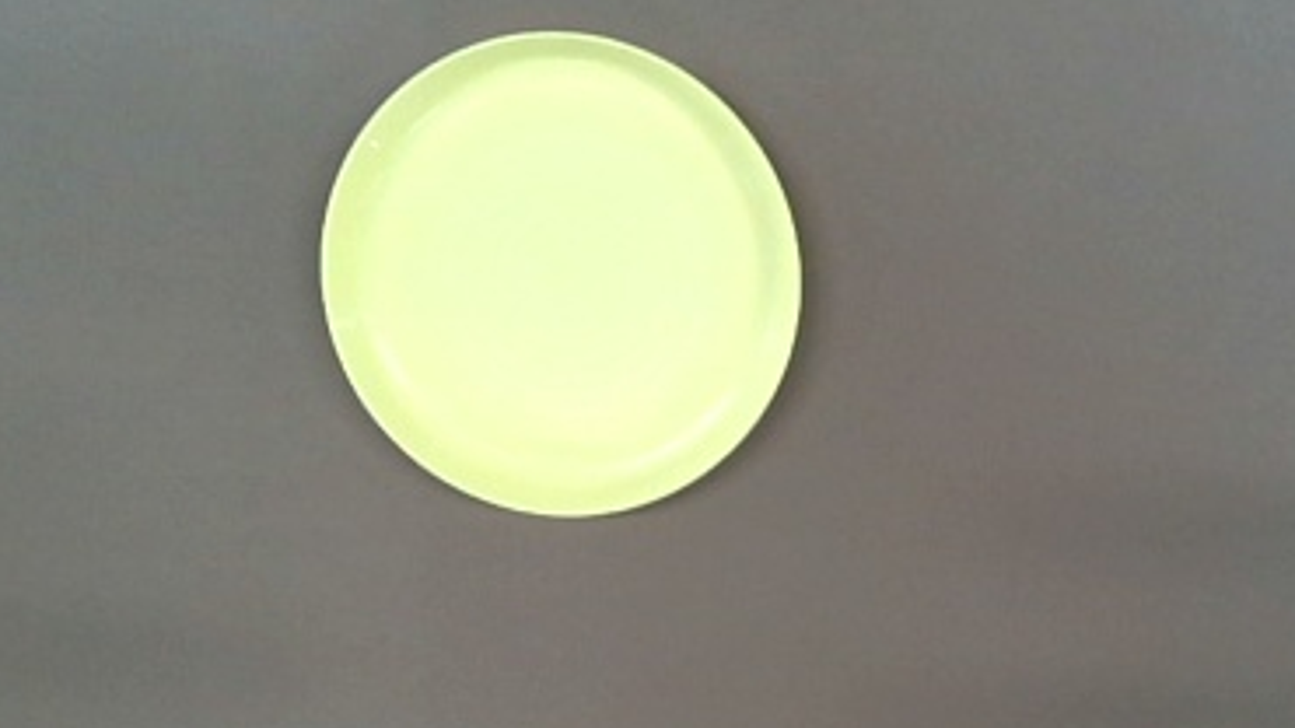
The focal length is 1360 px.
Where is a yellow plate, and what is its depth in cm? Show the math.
Location: (558, 236)
Edge pixels: (388, 101), (734, 447)
Size in the image = √((734 − 388)² + (447 − 101)²) = 489 px
Real size ≈ 18.6 cm
Depth = focal length × real size ÷ size in the image = 1360 × 18.6 ÷ 489 = 51.7 cm
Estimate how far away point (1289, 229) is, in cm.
53.3
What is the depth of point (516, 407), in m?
0.551
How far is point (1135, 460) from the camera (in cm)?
56.1
